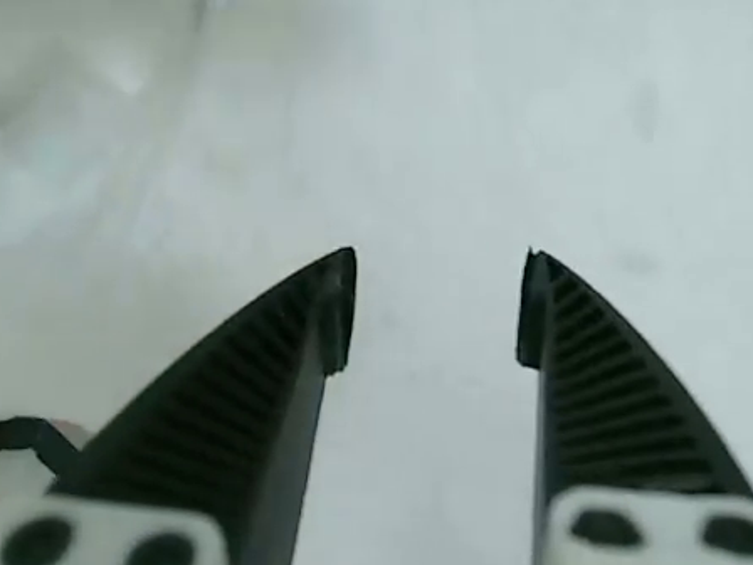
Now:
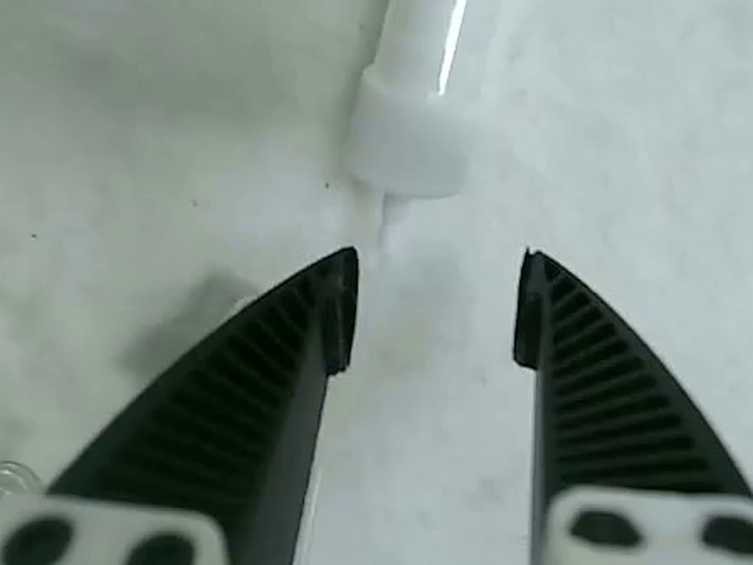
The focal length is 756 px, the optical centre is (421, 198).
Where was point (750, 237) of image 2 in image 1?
[548, 69]
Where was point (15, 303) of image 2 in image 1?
out of view
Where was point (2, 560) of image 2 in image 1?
on the gripper
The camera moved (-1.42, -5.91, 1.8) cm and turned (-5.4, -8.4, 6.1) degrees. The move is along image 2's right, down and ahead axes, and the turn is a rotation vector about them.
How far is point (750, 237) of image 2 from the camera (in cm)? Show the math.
Match in image 1: (548, 69)
Lens distortion: small
Without the rotation = (548, 69) rotated by (5.4, 8.4, -6.1) degrees = (650, -32)
Disparity in y = -32 - 237 = -269 px
Pixels from centre = -32 - 198 = -230 px
Depth = (focal length * move down - pixels from centre * move ahead) / disparity = (756 * (-5.91) - (-230) * 1.8) / (-269) = (-4467.96 - (-414)) / (-269) = -4053.96 / (-269) = 15.1 cm
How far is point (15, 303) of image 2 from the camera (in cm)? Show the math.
Match in image 1: out of view, so can't triangulate
Depth by eye ~ 17.4 cm
